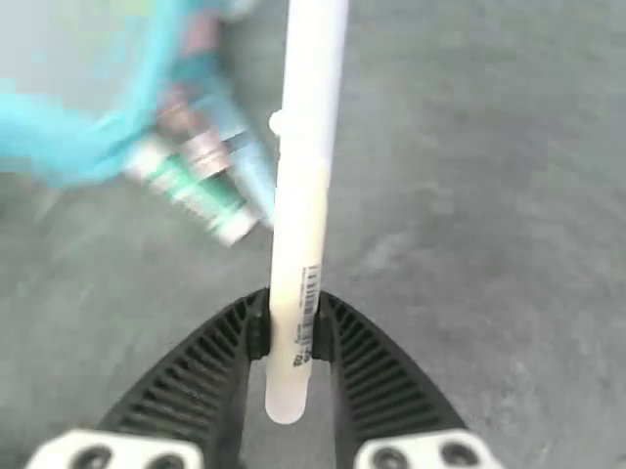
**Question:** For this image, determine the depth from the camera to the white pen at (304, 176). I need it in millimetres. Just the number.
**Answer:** 109

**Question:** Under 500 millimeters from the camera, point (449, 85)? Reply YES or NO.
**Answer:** YES.

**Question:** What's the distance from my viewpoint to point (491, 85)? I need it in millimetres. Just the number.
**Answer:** 289

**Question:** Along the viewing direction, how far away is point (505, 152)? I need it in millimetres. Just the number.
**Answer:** 290

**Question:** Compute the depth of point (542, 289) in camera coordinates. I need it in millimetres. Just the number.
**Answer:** 295

